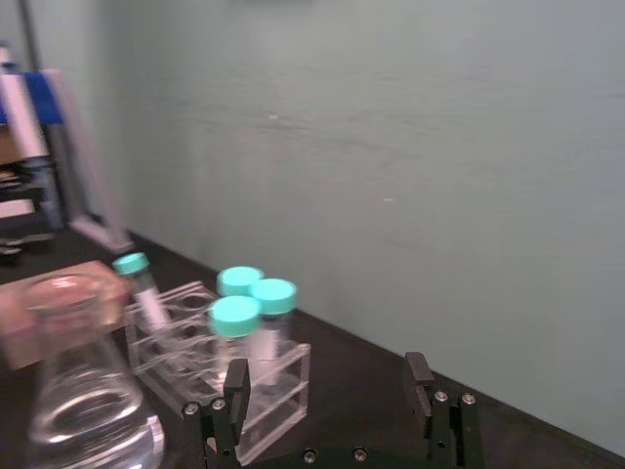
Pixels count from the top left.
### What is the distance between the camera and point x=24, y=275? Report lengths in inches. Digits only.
21.1

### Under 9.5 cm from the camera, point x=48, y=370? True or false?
false

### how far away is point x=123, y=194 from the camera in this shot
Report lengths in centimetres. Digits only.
144.9

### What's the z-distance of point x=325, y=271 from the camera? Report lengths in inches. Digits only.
36.9

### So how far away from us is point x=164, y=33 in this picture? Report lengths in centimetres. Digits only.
104.6

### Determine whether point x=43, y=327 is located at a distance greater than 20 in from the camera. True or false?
false

